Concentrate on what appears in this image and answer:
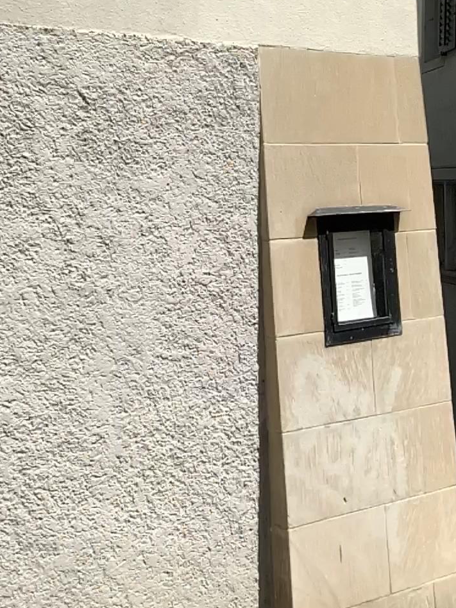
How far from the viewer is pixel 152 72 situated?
292 centimetres

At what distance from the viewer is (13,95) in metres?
2.68

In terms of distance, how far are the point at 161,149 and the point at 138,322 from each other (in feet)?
1.66

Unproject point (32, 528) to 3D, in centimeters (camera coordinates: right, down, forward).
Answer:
(-53, 61, 281)

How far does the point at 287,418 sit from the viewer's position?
10.5 feet

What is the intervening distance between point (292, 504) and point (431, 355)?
0.74 metres

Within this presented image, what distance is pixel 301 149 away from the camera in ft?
10.6

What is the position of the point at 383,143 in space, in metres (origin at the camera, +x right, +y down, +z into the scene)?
(0.53, -0.54, 3.45)

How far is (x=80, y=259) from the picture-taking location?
284 cm

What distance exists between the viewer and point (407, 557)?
3520 millimetres

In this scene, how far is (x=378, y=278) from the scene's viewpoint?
137 inches

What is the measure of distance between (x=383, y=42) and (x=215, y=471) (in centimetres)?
152

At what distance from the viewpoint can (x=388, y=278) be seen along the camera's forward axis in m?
3.49

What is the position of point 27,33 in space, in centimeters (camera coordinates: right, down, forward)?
(-52, -71, 268)

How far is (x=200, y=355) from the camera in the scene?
3.10m
